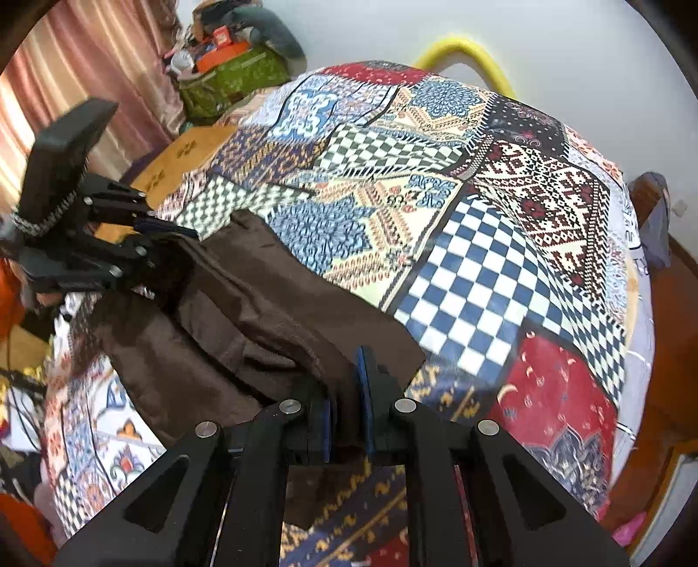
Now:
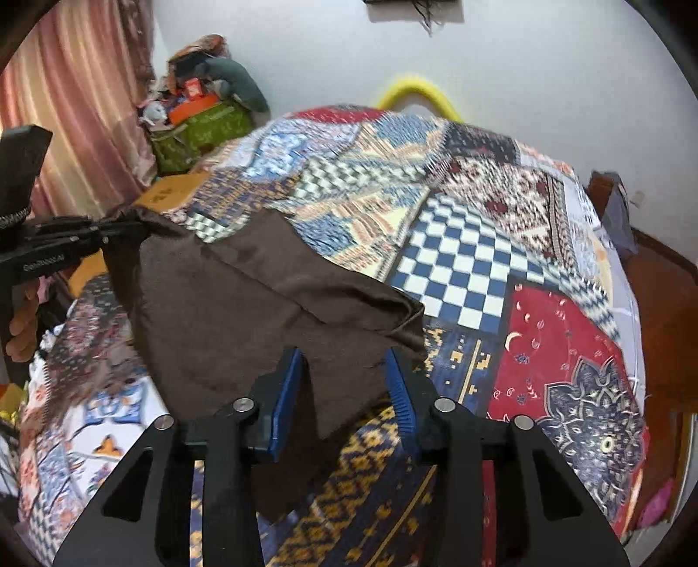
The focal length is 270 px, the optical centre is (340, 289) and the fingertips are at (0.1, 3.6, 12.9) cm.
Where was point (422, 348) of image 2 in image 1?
[409, 377]
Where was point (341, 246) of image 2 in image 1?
[355, 248]
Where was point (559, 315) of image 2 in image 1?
[562, 375]
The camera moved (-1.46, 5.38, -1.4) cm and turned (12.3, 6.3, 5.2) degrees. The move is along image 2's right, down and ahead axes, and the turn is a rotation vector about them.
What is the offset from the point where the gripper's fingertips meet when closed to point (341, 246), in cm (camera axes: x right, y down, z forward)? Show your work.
Same point in image 1: (355, 248)
Lens distortion: small
Without the rotation = (355, 248) rotated by (-12.3, -6.3, -5.2) degrees = (324, 306)
Parallax in y = 306 - 246 = 60 px
Pixels from centre = 306 - 289 = 17 px
Depth = (focal length × move down - pixels from centre × move ahead) / parallax = (270 × 5.38 - 17 × (-1.4)) / 60 = (1452.6 - (-23.8)) / 60 = 1476.4 / 60 = 24.6 cm
Right of the camera = (x - centre x) × depth / focal length = (341 - 340) × 24.6 / 270 = 0.1 cm
Down from the camera = (y - centre y) × depth / focal length = (246 - 289) × 24.6 / 270 = -3.9 cm
From the fingertips = (right, down, depth) - fingertips = (0.1, -3.9, 24.6) - (0.1, 3.6, 12.9) = (0.0, -7.5, 11.7) cm
Between the fingers? no
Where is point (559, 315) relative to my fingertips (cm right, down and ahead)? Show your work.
Same point in image 1: (562, 375)
Lens distortion: too large to triangulate
Depth ≈ 14.4 cm
Right of the camera ≈ 15.5 cm
Down from the camera ≈ 1.9 cm
From the fingertips = (right, down, depth) - fingertips = (15.5, 1.9, 14.4) - (0.1, 3.6, 12.9) = (15.4, -1.7, 1.5) cm
Between the fingers? no
